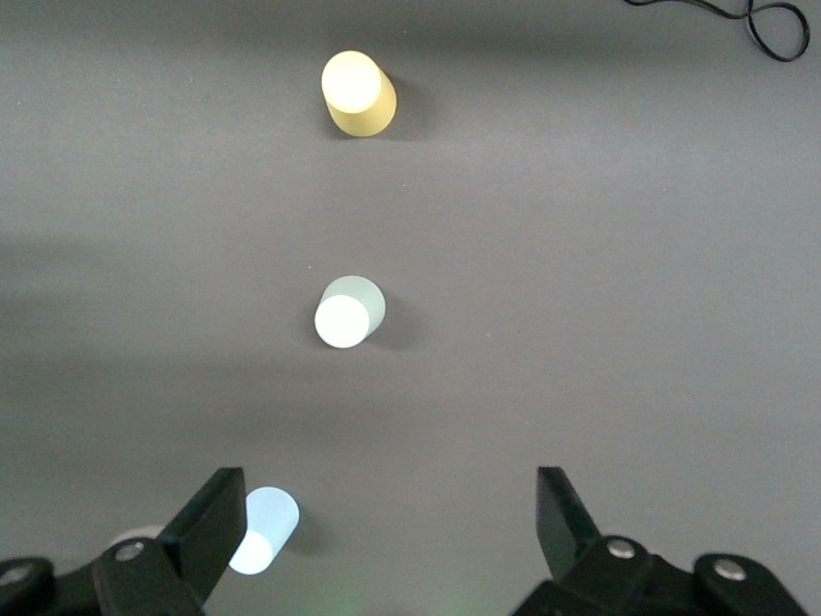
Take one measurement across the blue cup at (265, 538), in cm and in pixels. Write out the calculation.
Actual size ~ 10.5 cm
Edge pixels: (256, 574), (278, 488)
Size in pixels = sqrt((278 - 256)**2 + (574 - 488)**2) = 89 px
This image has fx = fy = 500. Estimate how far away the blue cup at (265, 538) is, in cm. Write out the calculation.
Distance = focal length * actual size / size in pixels = 500 * 10.5 / 89 = 59.0 cm
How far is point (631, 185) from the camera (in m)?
0.561
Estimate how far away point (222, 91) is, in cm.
55.5
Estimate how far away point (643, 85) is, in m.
0.541
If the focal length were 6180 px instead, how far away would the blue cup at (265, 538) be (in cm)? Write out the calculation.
Distance = focal length * actual size / size in pixels = 6180 * 10.5 / 89 = 729.1 cm
